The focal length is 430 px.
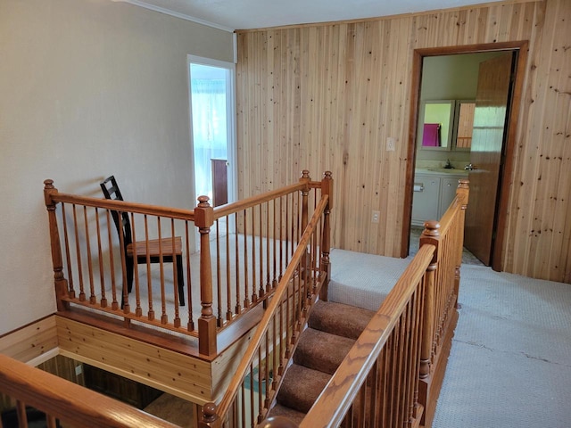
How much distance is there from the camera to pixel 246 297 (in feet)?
9.66

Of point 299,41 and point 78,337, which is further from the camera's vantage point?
point 299,41

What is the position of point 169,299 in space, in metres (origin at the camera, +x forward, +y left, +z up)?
(3.36, 0.90, -0.66)

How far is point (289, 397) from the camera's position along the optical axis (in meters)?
3.13

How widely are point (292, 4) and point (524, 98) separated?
2098 mm

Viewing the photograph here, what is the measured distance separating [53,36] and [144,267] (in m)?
1.99

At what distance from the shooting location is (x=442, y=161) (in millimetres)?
5832

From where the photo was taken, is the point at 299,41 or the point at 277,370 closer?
the point at 277,370

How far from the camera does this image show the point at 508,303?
3.34 m

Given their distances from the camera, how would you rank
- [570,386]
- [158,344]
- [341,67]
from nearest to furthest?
[570,386] < [158,344] < [341,67]

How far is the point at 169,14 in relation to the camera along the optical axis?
3.93 metres

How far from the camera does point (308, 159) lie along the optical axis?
184 inches

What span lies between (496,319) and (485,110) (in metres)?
2.21

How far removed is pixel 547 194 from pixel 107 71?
3.77 metres

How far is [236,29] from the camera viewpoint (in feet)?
15.6

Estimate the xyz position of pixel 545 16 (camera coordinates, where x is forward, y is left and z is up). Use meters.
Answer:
(3.45, -2.07, 1.57)

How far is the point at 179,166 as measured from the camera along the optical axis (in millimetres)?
4273

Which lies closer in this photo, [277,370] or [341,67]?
[277,370]

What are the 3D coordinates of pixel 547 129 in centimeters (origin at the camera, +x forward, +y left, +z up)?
(360, -217, 70)

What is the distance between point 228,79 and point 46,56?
2.18 metres

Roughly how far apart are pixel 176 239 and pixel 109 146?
0.96 metres

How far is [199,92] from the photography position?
6.26 metres

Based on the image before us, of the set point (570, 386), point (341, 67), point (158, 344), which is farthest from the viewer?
point (341, 67)
